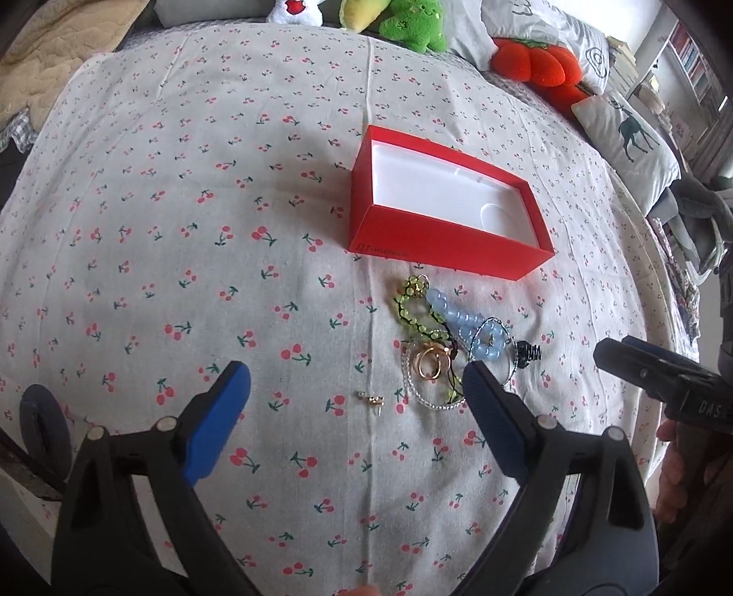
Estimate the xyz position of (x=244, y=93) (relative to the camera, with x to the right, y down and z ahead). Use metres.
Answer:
(-0.131, -0.235, 0.261)

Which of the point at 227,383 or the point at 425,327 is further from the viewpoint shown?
the point at 425,327

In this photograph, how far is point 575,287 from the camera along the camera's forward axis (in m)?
0.27

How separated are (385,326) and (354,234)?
69mm

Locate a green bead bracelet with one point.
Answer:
[409, 304]

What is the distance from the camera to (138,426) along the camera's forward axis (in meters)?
0.12

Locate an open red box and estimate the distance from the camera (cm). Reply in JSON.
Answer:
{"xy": [430, 239], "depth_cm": 19.6}

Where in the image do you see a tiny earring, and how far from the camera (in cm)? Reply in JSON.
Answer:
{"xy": [372, 400], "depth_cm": 17.0}

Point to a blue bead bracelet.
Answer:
(463, 321)

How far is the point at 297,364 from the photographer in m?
0.17

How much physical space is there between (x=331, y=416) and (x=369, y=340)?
0.188ft

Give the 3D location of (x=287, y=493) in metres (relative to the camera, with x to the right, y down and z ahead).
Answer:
(-0.039, 0.121, 0.131)

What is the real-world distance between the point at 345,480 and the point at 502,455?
0.11 m

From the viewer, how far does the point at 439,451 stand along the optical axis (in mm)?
166

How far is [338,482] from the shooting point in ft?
0.46

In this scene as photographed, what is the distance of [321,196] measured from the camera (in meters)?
0.23

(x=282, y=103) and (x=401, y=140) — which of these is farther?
(x=282, y=103)

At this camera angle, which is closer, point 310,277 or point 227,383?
point 227,383

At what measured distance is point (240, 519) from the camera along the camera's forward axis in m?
0.12

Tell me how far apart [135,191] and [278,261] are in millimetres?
157

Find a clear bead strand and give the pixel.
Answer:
[419,396]

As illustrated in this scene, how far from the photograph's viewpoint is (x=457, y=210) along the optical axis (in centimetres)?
22.0
